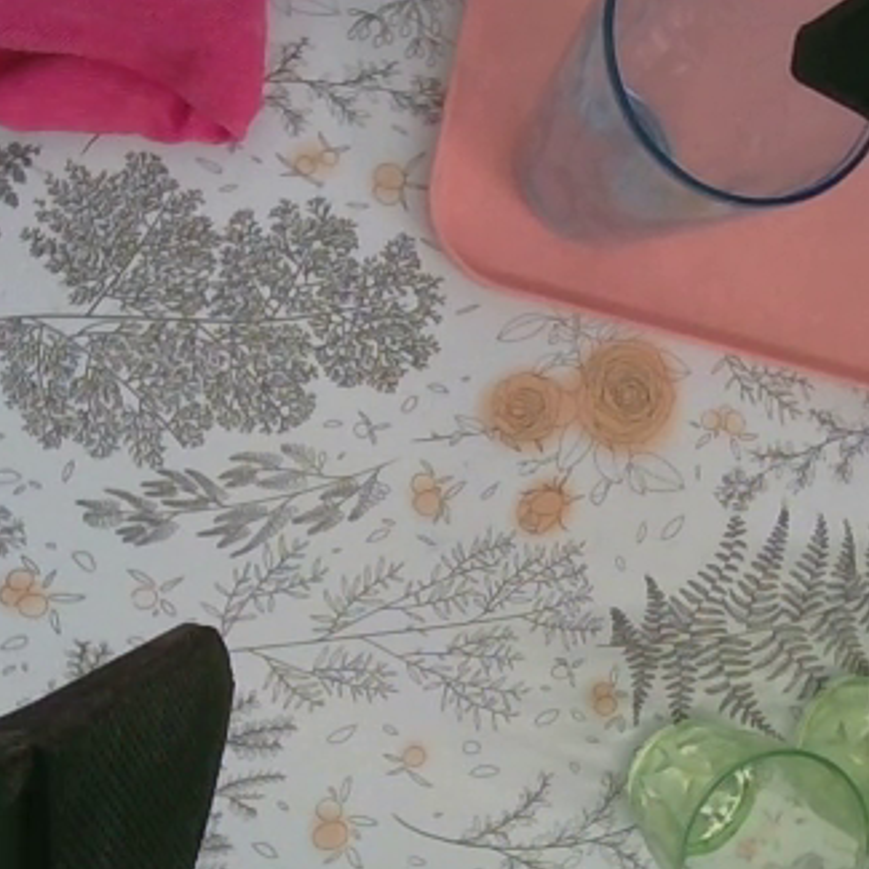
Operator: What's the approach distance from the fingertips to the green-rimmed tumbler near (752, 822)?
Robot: ~9.0 centimeters.
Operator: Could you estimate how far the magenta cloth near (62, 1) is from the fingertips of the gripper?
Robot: ~28.4 centimeters.
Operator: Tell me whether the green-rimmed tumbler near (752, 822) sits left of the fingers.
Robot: No.
